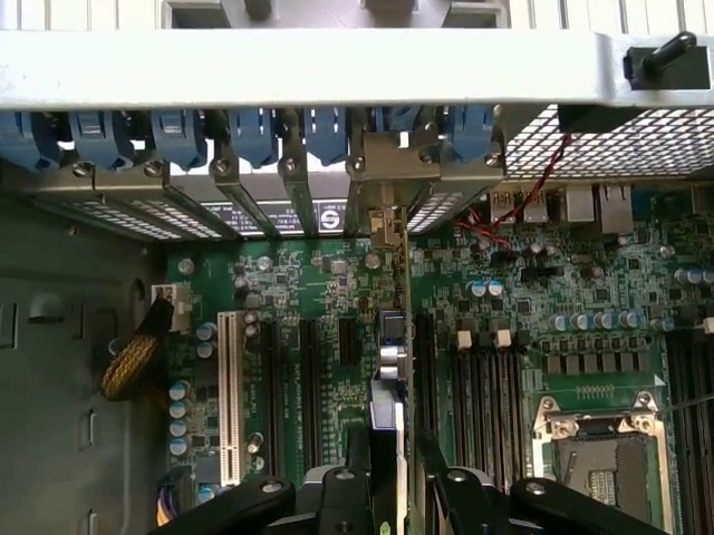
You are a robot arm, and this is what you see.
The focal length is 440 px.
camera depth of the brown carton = not found
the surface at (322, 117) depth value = 0.12 metres
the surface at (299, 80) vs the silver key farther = not in view
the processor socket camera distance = 0.24 metres
